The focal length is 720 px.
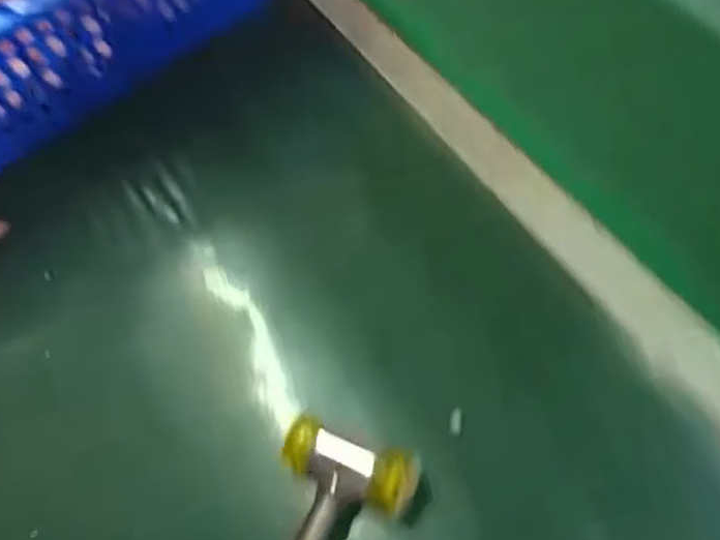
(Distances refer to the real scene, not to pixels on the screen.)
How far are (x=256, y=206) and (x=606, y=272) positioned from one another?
0.665ft

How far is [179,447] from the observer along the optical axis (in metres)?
0.392

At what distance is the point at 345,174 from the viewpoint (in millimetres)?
430

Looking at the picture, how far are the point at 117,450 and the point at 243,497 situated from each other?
0.066 m

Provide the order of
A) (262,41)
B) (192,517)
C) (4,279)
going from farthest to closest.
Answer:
(262,41)
(4,279)
(192,517)

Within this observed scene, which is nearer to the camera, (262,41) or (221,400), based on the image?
(221,400)

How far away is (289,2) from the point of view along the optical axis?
1.684 ft

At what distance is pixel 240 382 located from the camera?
396mm

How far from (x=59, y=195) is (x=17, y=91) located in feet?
0.193

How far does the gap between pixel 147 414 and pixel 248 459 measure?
0.182 feet

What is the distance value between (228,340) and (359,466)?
117 millimetres

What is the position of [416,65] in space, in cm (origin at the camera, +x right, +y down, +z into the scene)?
(3.8, -13.6, 47.3)

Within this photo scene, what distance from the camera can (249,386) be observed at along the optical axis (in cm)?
39.6

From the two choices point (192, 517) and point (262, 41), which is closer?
point (192, 517)

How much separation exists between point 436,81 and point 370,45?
0.193 feet

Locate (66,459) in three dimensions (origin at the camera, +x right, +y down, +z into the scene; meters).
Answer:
(-0.137, 0.090, 0.389)

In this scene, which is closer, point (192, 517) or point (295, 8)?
point (192, 517)

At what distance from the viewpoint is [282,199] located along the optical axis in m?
0.430

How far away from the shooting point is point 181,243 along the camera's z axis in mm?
428

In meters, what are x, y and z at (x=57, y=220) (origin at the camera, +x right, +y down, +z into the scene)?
(-0.163, -0.029, 0.437)

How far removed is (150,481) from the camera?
388 millimetres

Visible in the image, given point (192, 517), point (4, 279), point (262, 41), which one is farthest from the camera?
point (262, 41)

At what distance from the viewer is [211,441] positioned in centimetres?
39.2
